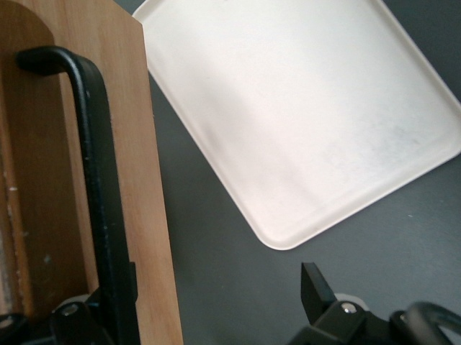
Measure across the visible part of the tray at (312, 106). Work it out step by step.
True size ≈ 27.9 cm
Opposite edges: (196, 144), (395, 18)
Apparent size = √((395 − 196)² + (144 − 18)²) = 236 px
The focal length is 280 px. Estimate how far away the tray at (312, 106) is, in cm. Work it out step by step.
Distance from the camera = focal length × true size ÷ apparent size = 280 × 27.9 ÷ 236 = 33.1 cm
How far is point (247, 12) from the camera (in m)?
0.350
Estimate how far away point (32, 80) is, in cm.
11.8
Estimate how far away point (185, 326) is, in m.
0.411
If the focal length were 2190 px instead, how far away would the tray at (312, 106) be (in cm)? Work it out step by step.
Distance from the camera = focal length × true size ÷ apparent size = 2190 × 27.9 ÷ 236 = 258.9 cm
